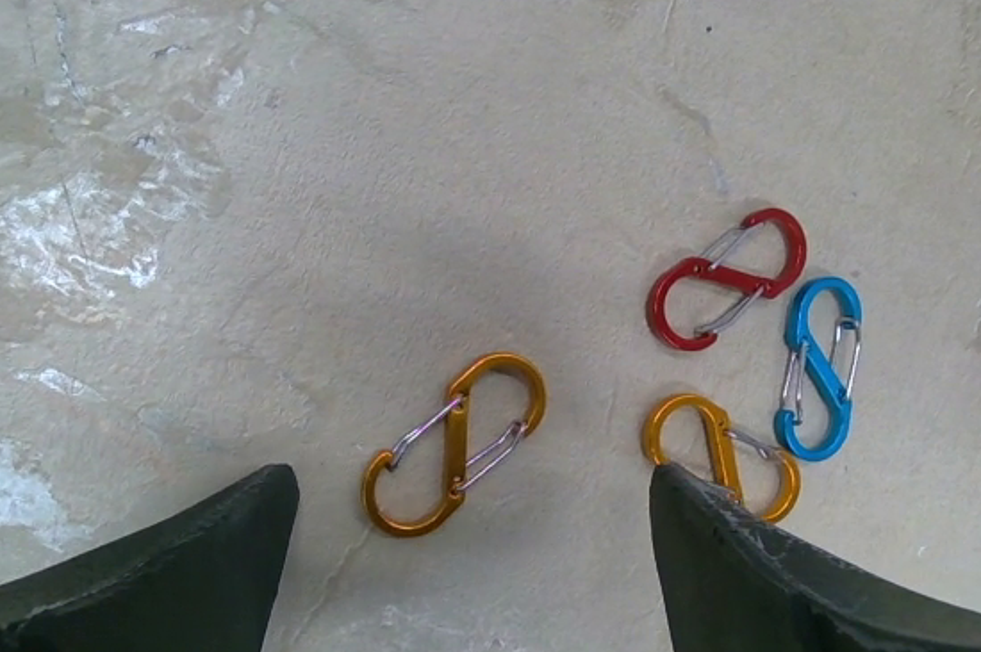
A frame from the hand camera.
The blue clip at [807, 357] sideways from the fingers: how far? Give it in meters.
0.090 to the right
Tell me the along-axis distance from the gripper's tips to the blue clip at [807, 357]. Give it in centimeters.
4.7
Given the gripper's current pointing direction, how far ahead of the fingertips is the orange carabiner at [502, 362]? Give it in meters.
0.030
